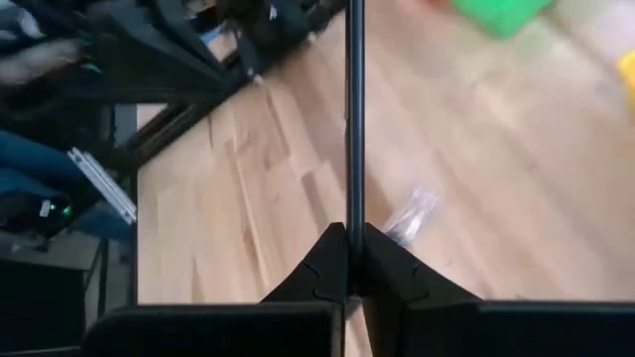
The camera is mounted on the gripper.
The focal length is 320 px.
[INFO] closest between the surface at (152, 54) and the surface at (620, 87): The surface at (152, 54)
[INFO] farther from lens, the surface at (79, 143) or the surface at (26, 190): The surface at (26, 190)
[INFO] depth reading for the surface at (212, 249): 43.9 cm
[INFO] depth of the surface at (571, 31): 30.8 cm
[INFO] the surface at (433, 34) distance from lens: 38.8 cm
